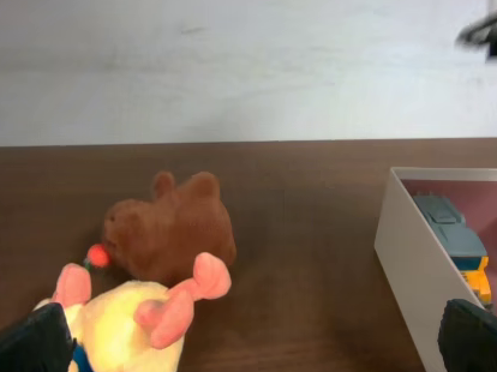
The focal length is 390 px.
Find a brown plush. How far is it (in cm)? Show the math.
Location: (166, 229)
Edges: (105, 250), (225, 207)
Span in pixels = √((225 - 105)² + (250 - 207)²) = 127 px
Physical span ≈ 11.3 cm
Distance from the camera = focal length × physical span / span in pixels = 390 × 11.3 / 127 = 34.7 cm
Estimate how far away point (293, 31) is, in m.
0.555
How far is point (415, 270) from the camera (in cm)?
29.5
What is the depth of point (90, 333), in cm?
24.1
